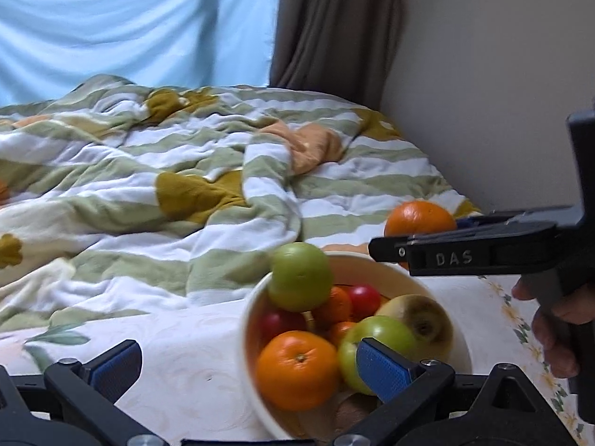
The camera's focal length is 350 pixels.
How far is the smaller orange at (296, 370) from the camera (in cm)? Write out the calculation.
Physical span ≈ 5.6 cm
Endpoints: (292, 330), (302, 412)
Apparent span = √((302 - 292)² + (412 - 330)²) = 83 px
Depth = focal length × physical span / apparent span = 350 × 5.6 / 83 = 23.6 cm
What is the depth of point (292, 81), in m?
1.210
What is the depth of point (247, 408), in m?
0.240
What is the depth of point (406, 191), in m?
0.768
